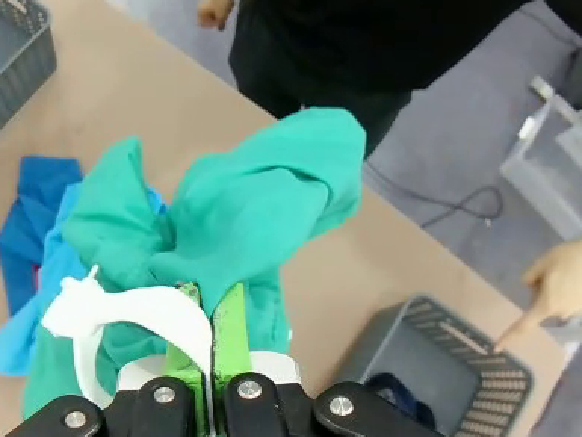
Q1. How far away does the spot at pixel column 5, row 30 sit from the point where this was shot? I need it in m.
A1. 0.724 meters

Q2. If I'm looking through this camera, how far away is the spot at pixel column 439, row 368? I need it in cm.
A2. 76.4 centimeters

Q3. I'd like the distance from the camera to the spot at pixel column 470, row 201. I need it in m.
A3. 1.863 meters

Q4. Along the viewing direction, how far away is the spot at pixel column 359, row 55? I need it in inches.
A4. 30.2 inches

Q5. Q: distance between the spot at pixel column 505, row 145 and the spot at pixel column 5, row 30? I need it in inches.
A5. 68.5 inches

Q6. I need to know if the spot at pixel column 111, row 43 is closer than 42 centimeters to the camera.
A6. No

